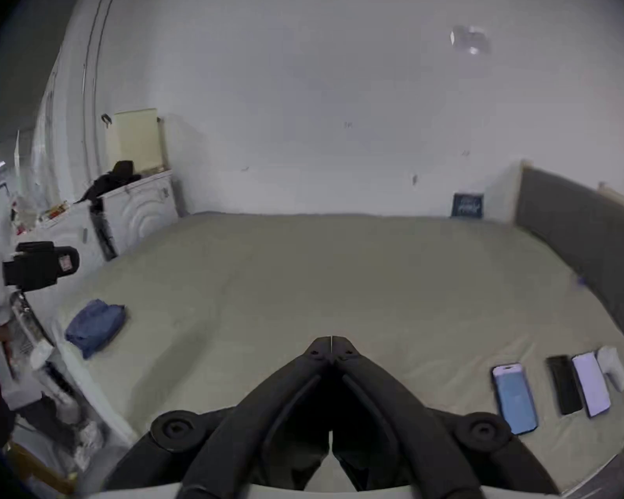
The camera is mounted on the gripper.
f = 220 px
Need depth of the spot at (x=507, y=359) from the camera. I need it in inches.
11.2 in.
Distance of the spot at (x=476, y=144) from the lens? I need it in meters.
Roughly 0.821 m from the viewpoint.
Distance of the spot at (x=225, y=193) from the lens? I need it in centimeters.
Close to 138.5 cm.
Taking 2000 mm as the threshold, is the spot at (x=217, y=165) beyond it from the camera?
Nope.
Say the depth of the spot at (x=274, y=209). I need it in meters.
1.323 m from the camera.
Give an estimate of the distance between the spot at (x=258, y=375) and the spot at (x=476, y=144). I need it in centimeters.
Roughly 127.3 cm.
